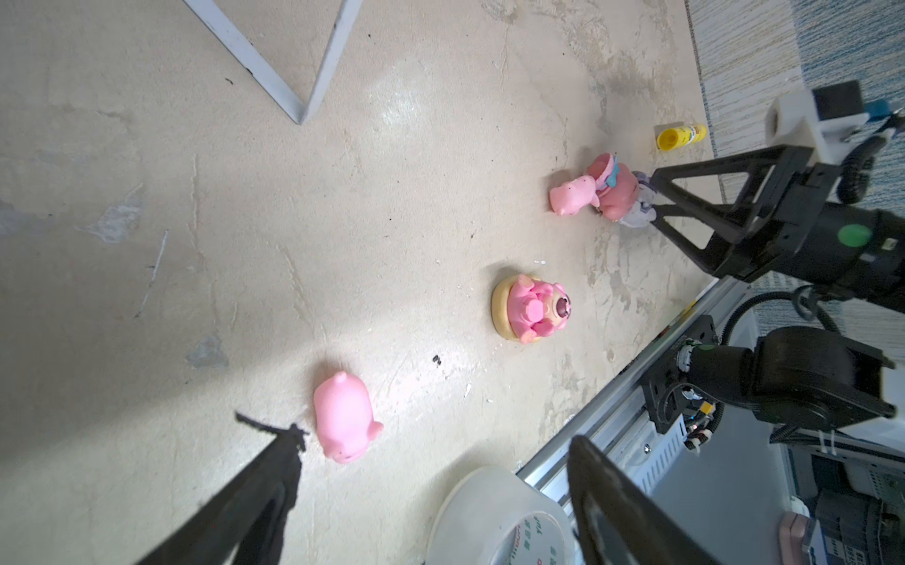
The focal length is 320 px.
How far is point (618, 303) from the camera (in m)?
0.354
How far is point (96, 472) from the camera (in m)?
0.138
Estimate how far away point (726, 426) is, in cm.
47.9
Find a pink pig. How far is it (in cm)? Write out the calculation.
Location: (344, 413)
Opposite edges: (327, 380), (361, 455)
Size in the image = sqrt((361 - 327)^2 + (455 - 380)^2) = 82 px
True size ≈ 4.2 cm
Depth = focal length * true size / size in the image = 320 * 4.2 / 82 = 16.4 cm
